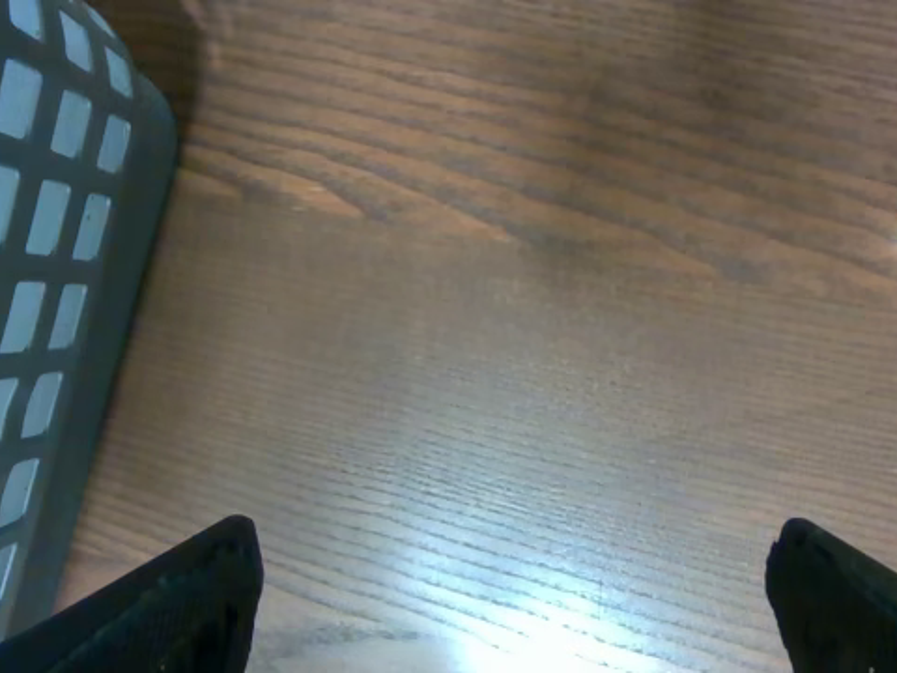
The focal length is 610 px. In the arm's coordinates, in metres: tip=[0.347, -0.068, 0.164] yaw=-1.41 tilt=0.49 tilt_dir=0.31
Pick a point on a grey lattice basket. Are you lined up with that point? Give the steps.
Grey lattice basket: at (40, 118)
Spot straight below the gripper: (540, 425)
Gap right in the image ≈ -0.163 m
Gap up in the image ≈ 0.108 m
Image right, in the arm's axes = (cos(yaw), sin(yaw)) = (cos(-1.41), sin(-1.41)) = (0.160, -0.987)
Image up, in the arm's axes = (-sin(yaw), cos(yaw)) = (0.987, 0.160)
Move = gap right · image right + gap up · image up = -0.163 · (0.160, -0.987) + 0.108 · (0.987, 0.160) = (0.081, 0.178) m
Goal = tip + move = (0.347, -0.068) + (0.081, 0.178) = (0.428, 0.110) m
Length of the move = √(0.081² + 0.178²) = 0.196 m
Lined up (within 0.02 m)? 0.196 ≥ 0.02, so no
